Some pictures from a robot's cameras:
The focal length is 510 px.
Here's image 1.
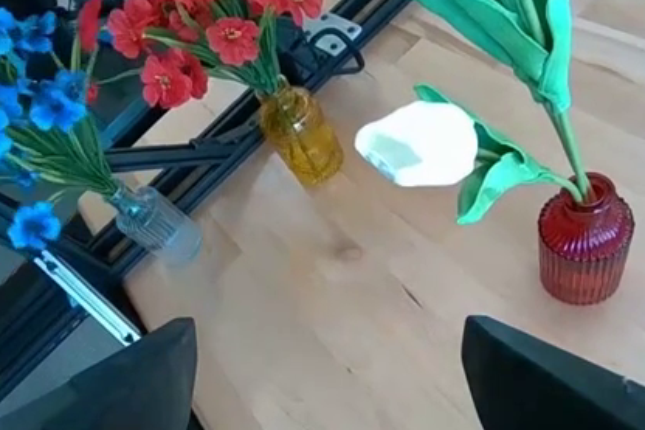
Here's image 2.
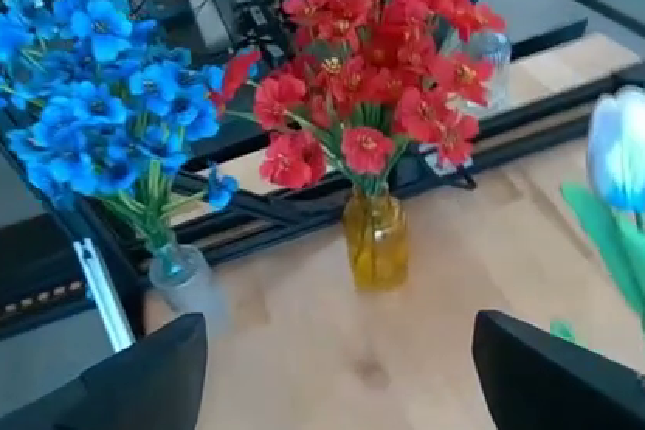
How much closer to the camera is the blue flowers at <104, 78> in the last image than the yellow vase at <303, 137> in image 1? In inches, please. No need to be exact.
8
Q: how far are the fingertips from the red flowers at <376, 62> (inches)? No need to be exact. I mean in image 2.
10
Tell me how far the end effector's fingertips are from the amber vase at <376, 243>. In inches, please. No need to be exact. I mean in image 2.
16
